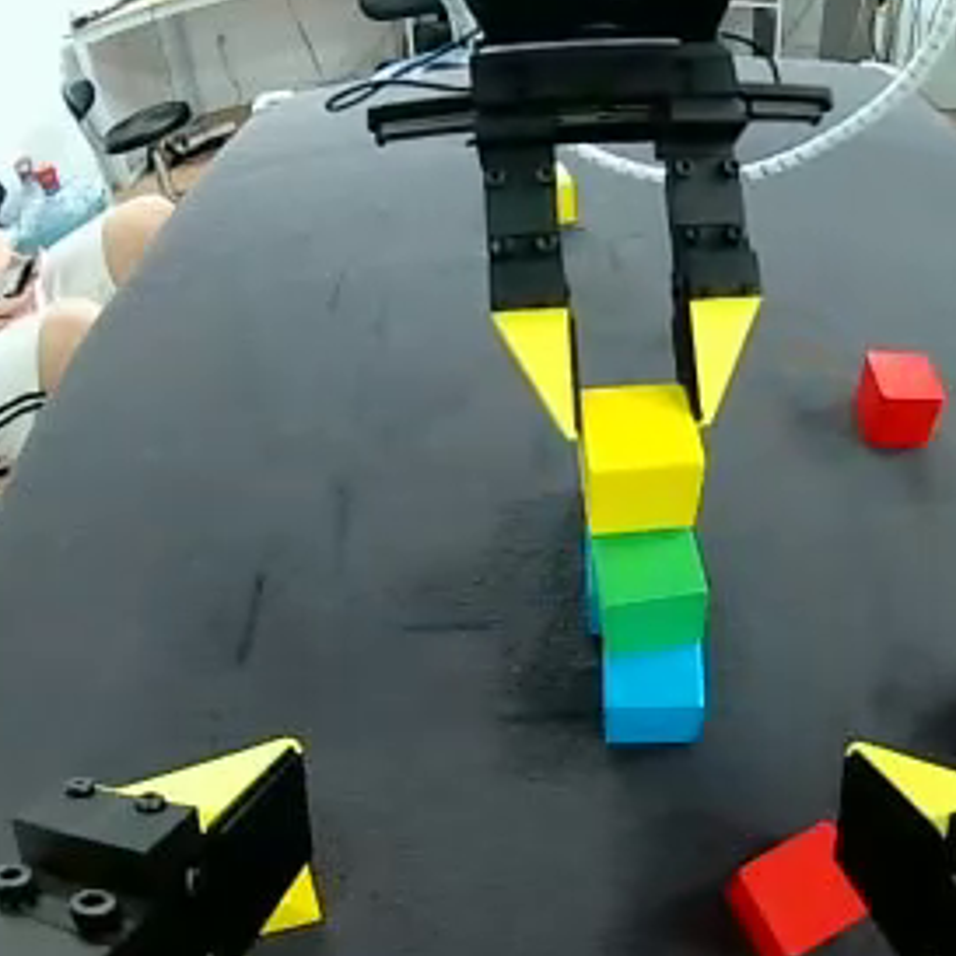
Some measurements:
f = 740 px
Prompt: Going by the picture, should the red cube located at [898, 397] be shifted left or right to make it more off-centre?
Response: right

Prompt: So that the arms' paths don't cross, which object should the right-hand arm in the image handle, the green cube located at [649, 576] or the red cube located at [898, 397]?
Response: the red cube

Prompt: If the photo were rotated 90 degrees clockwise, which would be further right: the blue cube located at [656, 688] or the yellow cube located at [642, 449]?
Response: the yellow cube

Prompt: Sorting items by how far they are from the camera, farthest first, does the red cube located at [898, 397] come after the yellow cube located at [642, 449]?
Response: no

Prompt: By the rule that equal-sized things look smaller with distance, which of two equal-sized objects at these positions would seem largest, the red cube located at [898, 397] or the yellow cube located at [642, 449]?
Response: the yellow cube

